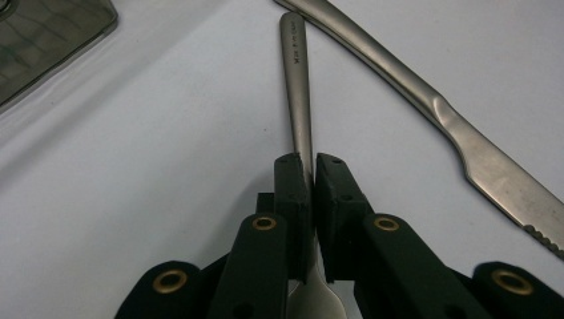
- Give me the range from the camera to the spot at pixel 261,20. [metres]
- I'd say 0.153 metres.
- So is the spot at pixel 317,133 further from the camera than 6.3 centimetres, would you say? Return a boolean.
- true
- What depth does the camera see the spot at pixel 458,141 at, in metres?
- It's roughly 0.120 metres from the lens.
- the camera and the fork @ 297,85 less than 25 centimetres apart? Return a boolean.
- true
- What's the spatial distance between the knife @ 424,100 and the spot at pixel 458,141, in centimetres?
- Roughly 2.2 centimetres.
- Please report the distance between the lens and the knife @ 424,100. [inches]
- It's about 5.0 inches away.
